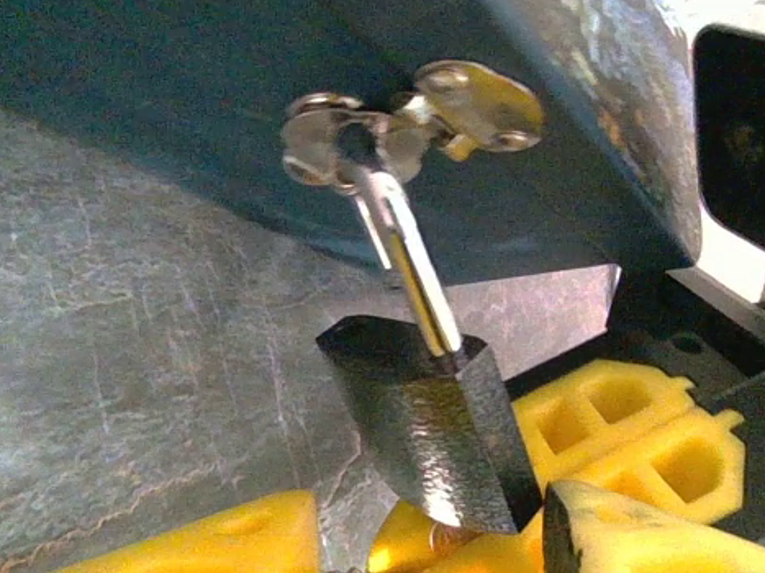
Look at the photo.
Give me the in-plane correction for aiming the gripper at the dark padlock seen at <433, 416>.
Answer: 0.000 m to the left and 0.020 m up
